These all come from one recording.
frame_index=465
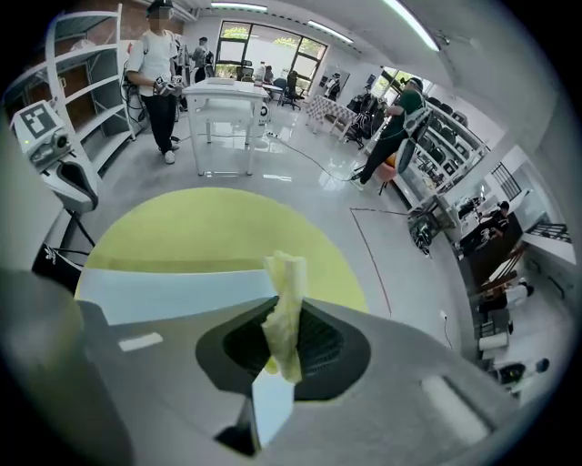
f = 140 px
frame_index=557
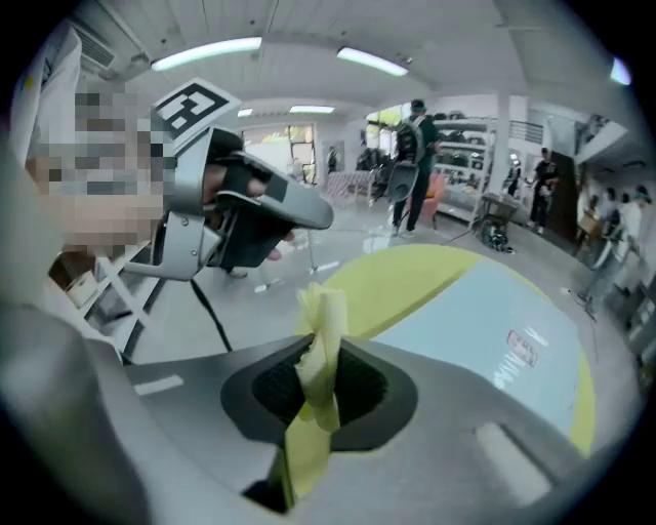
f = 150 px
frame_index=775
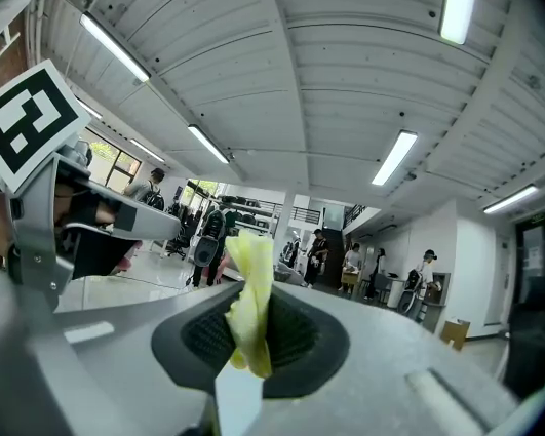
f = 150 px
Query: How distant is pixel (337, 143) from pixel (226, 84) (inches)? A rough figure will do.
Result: 72
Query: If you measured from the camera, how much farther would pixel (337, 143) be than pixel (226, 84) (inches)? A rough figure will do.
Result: 26
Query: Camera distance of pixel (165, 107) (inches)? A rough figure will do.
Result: 79
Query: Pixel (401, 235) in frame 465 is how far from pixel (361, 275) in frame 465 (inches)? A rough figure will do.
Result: 46
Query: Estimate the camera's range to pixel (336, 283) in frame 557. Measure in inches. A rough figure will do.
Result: 12
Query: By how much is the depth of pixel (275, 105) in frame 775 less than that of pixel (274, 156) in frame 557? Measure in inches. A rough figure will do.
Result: 114
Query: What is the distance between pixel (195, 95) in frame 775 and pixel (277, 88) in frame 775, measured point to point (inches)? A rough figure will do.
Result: 51
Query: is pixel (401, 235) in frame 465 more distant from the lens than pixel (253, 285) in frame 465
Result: yep
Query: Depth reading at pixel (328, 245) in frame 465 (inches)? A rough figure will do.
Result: 12
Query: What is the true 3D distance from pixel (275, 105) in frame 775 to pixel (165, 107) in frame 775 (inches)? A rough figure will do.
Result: 80
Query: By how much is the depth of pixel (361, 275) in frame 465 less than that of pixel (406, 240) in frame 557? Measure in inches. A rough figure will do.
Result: 31
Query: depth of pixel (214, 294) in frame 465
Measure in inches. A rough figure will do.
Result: 6
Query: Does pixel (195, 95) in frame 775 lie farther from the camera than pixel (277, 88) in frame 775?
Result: yep
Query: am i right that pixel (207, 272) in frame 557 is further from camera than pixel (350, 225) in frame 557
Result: nope
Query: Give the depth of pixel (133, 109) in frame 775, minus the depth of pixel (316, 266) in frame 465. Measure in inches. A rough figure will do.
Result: 70
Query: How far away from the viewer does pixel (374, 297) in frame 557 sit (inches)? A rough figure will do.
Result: 10
